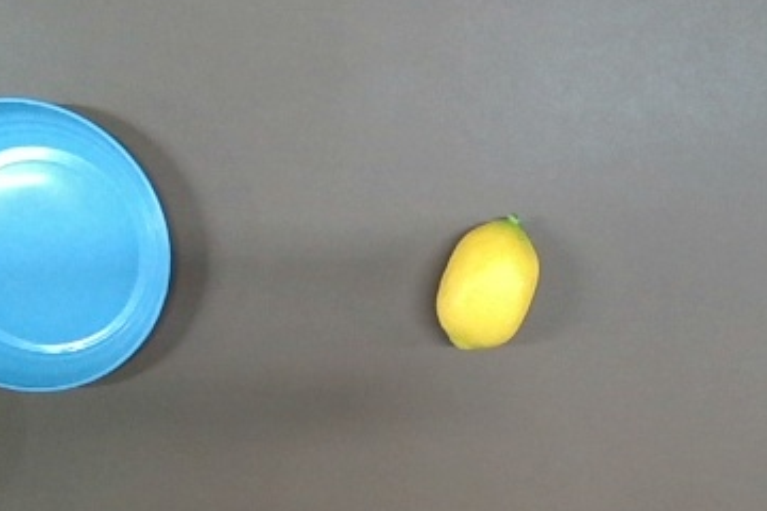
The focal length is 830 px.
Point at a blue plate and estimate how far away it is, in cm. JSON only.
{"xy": [20, 220], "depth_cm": 56.8}
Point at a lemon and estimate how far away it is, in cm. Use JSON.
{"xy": [488, 284], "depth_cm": 51.7}
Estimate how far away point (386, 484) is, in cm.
61.4
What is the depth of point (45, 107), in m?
0.54
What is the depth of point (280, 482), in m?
0.61
